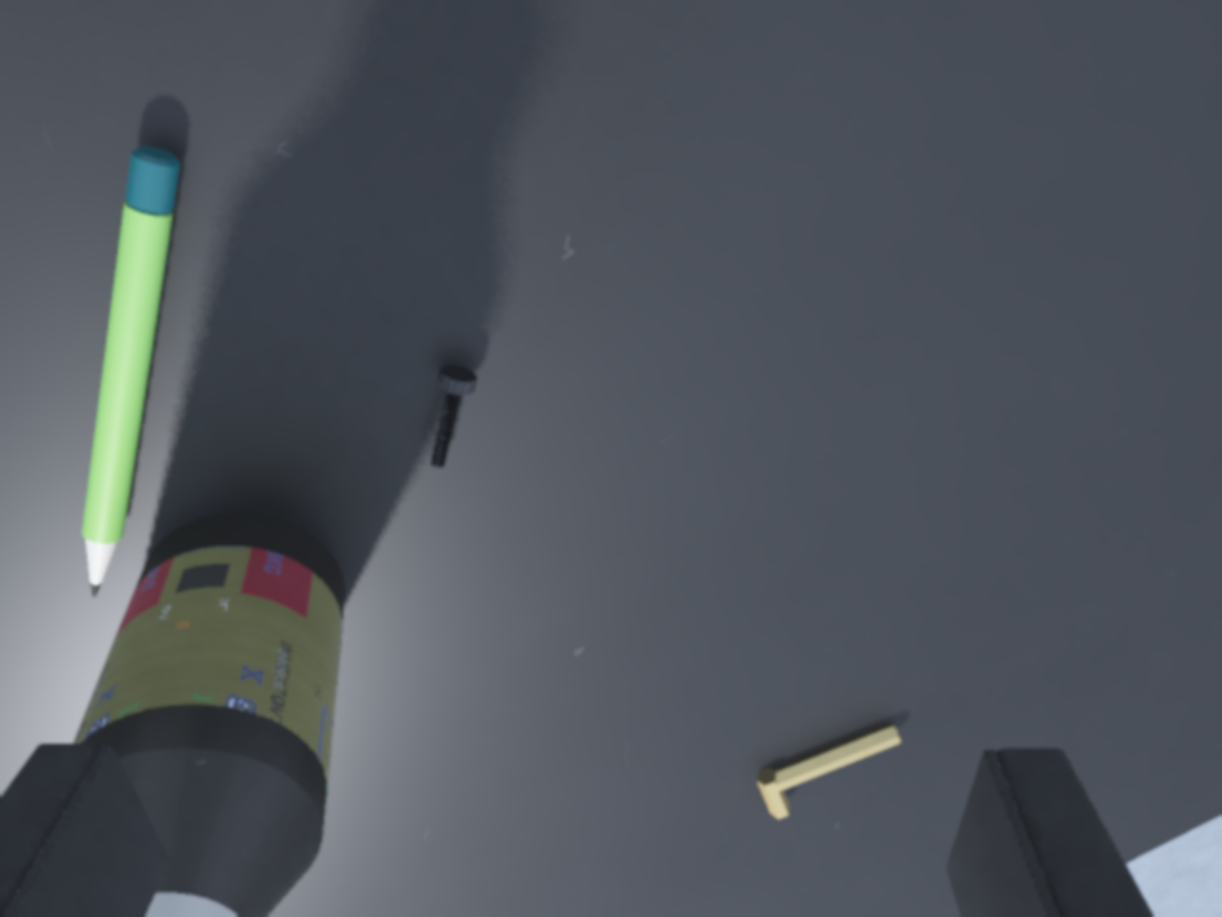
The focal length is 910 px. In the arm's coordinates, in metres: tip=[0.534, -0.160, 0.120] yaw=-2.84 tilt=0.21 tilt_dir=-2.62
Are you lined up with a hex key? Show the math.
Hex key: pixel (821, 765)
Spot straight below the gripper: (471, 300)
Error right in the picture ~ 0.108 m
Error up in the picture ~ -0.188 m
Picture right, in the arm's axes = (cos(yaw), sin(yaw)) = (cos(-2.84), sin(-2.84)) = (-0.955, -0.297)
Picture up, in the arm's axes = (-sin(yaw), cos(yaw)) = (0.297, -0.955)
Move = error right * picture right + error up * picture up = 0.108 * (-0.955, -0.297) + (-0.188) * (0.297, -0.955) = (-0.159, 0.147) m
Goal = tip + move = (0.534, -0.160) + (-0.159, 0.147) = (0.375, -0.013) m
Distance to move = sqrt((-0.159)**2 + 0.147**2) = 0.217 m
Lined up (within 0.02 m)? 0.217 >= 0.02, so no
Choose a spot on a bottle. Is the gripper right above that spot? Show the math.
Bottle: pixel (228, 707)
Spot straight below the gripper: (471, 300)
Error right in the picture ~ -0.060 m
Error up in the picture ~ -0.057 m
Picture right, in the arm's axes = (cos(yaw), sin(yaw)) = (cos(-2.84), sin(-2.84)) = (-0.955, -0.297)
Picture up, in the arm's axes = (-sin(yaw), cos(yaw)) = (0.297, -0.955)
Move = error right * picture right + error up * picture up = -0.060 * (-0.955, -0.297) + (-0.057) * (0.297, -0.955) = (0.040, 0.072) m
Goal = tip + move = (0.534, -0.160) + (0.040, 0.072) = (0.574, -0.088) m
Distance to move = sqrt(0.040**2 + 0.072**2) = 0.082 m
Lined up (within 0.02 m)? 0.082 >= 0.02, so no
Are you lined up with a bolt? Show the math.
Bolt: pixel (455, 390)
Spot straight below the gripper: (471, 300)
Error right in the picture ~ -0.007 m
Error up in the picture ~ -0.020 m
Picture right, in the arm's axes = (cos(yaw), sin(yaw)) = (cos(-2.84), sin(-2.84)) = (-0.955, -0.297)
Picture up, in the arm's axes = (-sin(yaw), cos(yaw)) = (0.297, -0.955)
Move = error right * picture right + error up * picture up = -0.007 * (-0.955, -0.297) + (-0.020) * (0.297, -0.955) = (0.001, 0.021) m
Goal = tip + move = (0.534, -0.160) + (0.001, 0.021) = (0.535, -0.139) m
Distance to move = sqrt(0.001**2 + 0.021**2) = 0.021 m
Lined up (within 0.02 m)? 0.021 >= 0.02, so no
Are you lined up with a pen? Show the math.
Pen: pixel (128, 350)
Spot straight below the gripper: (471, 300)
Error right in the picture ~ -0.078 m
Error up in the picture ~ -0.002 m
Picture right, in the arm's axes = (cos(yaw), sin(yaw)) = (cos(-2.84), sin(-2.84)) = (-0.955, -0.297)
Picture up, in the arm's axes = (-sin(yaw), cos(yaw)) = (0.297, -0.955)
Move = error right * picture right + error up * picture up = -0.078 * (-0.955, -0.297) + (-0.002) * (0.297, -0.955) = (0.074, 0.025) m
Goal = tip + move = (0.534, -0.160) + (0.074, 0.025) = (0.608, -0.135) m
Distance to move = sqrt(0.074**2 + 0.025**2) = 0.078 m
Lined up (within 0.02 m)? 0.078 >= 0.02, so no
